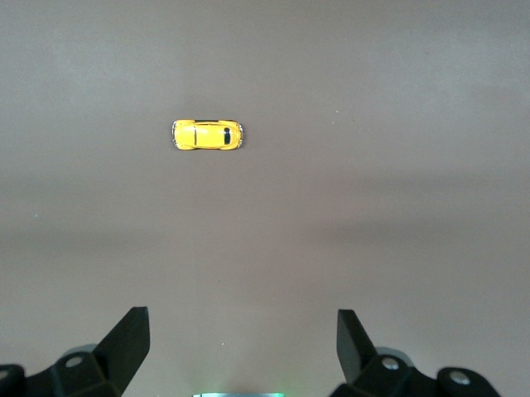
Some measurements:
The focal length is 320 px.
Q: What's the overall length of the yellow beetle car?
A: 11 centimeters
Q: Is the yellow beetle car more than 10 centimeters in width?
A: nope
